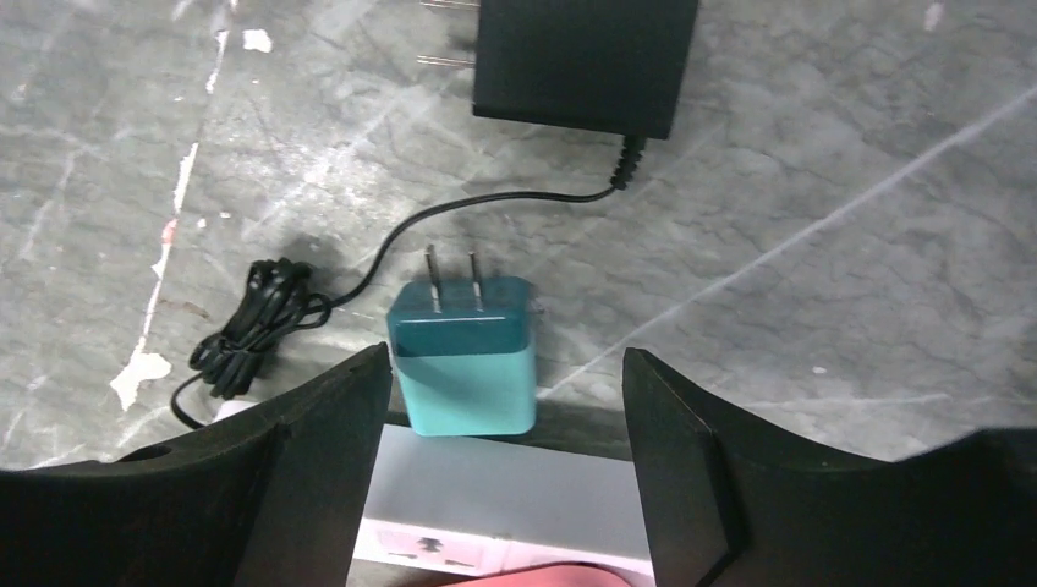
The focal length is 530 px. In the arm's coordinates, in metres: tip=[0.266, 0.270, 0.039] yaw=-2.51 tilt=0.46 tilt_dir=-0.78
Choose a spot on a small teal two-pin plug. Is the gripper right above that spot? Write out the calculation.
Small teal two-pin plug: at (462, 360)
Where the gripper would land: (508, 353)
Offset right in the picture: about -0.013 m
Offset up in the picture: about -0.003 m
Picture right, in the arm's axes = (cos(yaw), sin(yaw)) = (cos(-2.51), sin(-2.51)) = (-0.807, -0.590)
Picture up, in the arm's axes = (-sin(yaw), cos(yaw)) = (0.590, -0.807)
Move = offset right * picture right + offset up * picture up = -0.013 * (-0.807, -0.590) + (-0.003) * (0.590, -0.807) = (0.009, 0.010) m
Target = tip + move = (0.266, 0.270) + (0.009, 0.010) = (0.275, 0.280) m
Length of the move = sqrt(0.009^2 + 0.010^2) = 0.013 m
Lined up (within 0.02 m)? 0.013 < 0.02, so yes
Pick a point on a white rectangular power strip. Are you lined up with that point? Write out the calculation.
White rectangular power strip: at (489, 502)
Where the gripper would land: (508, 353)
Offset right in the picture: about -0.005 m
Offset up in the picture: about -0.048 m
Picture right, in the arm's axes = (cos(yaw), sin(yaw)) = (cos(-2.51), sin(-2.51)) = (-0.807, -0.590)
Picture up, in the arm's axes = (-sin(yaw), cos(yaw)) = (0.590, -0.807)
Move = offset right * picture right + offset up * picture up = -0.005 * (-0.807, -0.590) + (-0.048) * (0.590, -0.807) = (-0.024, 0.042) m
Target = tip + move = (0.266, 0.270) + (-0.024, 0.042) = (0.242, 0.312) m
Length of the move = sqrt((-0.024)^2 + 0.042^2) = 0.048 m
Lined up (within 0.02 m)? 0.048 >= 0.02, so no
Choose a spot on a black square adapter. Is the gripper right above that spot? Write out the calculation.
Black square adapter: at (586, 62)
Where the gripper would land: (508, 353)
Offset right in the picture: about 0.020 m
Offset up in the picture: about 0.076 m
Picture right, in the arm's axes = (cos(yaw), sin(yaw)) = (cos(-2.51), sin(-2.51)) = (-0.807, -0.590)
Picture up, in the arm's axes = (-sin(yaw), cos(yaw)) = (0.590, -0.807)
Move = offset right * picture right + offset up * picture up = 0.020 * (-0.807, -0.590) + 0.076 * (0.590, -0.807) = (0.029, -0.073) m
Target = tip + move = (0.266, 0.270) + (0.029, -0.073) = (0.295, 0.197) m
Length of the move = sqrt(0.029^2 + (-0.073)^2) = 0.079 m
Lined up (within 0.02 m)? 0.079 >= 0.02, so no
